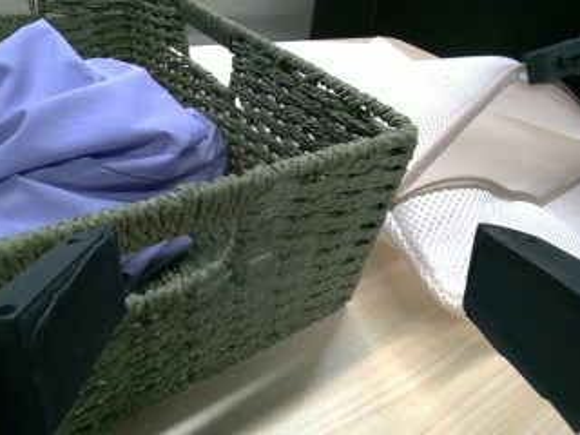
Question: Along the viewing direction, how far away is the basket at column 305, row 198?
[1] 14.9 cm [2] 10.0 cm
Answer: 1

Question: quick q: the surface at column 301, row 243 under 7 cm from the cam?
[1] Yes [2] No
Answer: 2

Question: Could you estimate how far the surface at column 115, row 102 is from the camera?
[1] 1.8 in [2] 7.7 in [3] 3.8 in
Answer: 2

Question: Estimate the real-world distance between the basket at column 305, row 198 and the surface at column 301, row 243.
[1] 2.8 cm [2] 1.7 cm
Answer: 1

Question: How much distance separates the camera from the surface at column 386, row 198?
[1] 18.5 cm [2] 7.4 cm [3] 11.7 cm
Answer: 1

